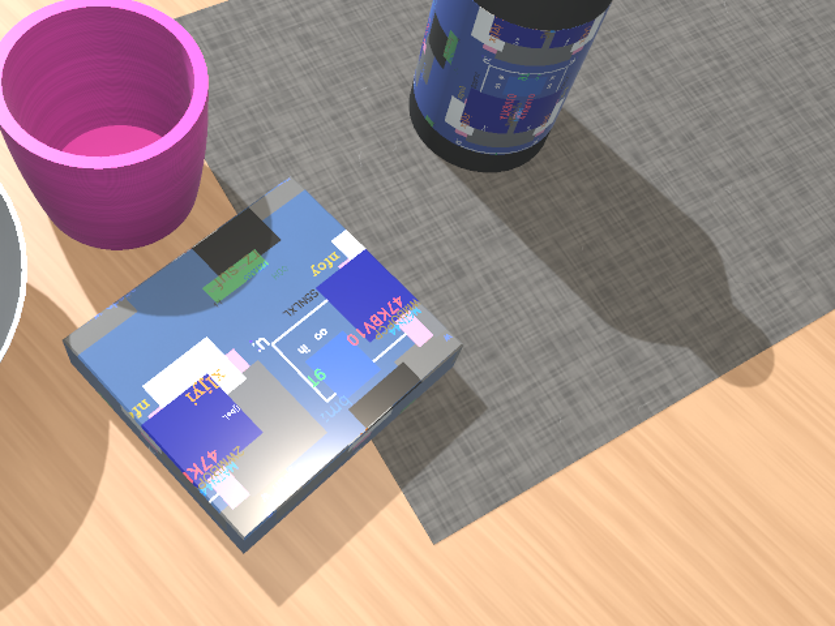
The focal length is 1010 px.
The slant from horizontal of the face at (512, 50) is 90°.
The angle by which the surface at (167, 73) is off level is 86°.
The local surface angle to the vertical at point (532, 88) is 0°.
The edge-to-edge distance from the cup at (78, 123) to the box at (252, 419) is 1.7 cm.
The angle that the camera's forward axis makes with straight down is 27°.
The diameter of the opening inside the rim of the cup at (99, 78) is 6.7 cm.
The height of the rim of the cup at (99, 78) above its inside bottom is 6.8 cm.
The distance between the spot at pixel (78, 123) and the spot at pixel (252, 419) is 15.6 cm.
